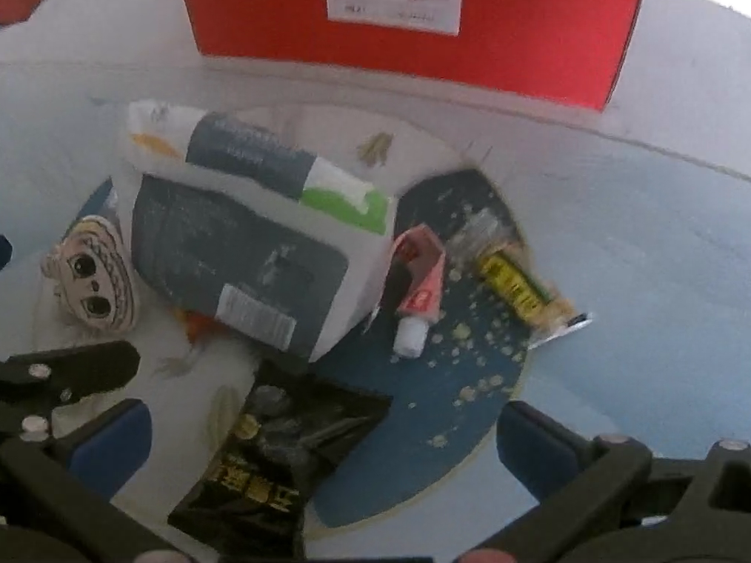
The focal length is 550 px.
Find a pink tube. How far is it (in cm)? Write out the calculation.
Pixel: (418, 247)
Endpoints: (419, 225), (419, 355)
Apparent size = 355 − 225 = 130 px
Actual size ≈ 5.3 cm
Depth = focal length × actual size ÷ apparent size = 550 × 5.3 ÷ 130 = 22.4 cm
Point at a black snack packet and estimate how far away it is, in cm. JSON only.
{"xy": [295, 431], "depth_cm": 18.3}
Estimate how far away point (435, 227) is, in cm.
26.4
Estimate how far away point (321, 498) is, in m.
0.20
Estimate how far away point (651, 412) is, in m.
0.20
